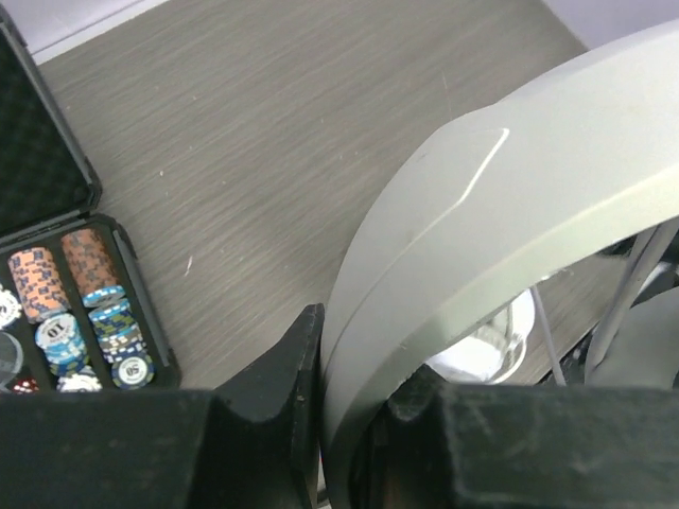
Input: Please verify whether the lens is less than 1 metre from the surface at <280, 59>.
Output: yes
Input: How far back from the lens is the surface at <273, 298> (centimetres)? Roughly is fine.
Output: It's 55 centimetres away.
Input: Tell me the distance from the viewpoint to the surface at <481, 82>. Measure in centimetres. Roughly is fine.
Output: 67 centimetres or so.
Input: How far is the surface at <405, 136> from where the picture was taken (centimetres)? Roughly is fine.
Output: Approximately 63 centimetres.
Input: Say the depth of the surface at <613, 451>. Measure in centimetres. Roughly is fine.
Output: Roughly 3 centimetres from the viewpoint.
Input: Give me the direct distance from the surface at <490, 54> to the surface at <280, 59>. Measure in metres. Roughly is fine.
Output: About 0.31 metres apart.
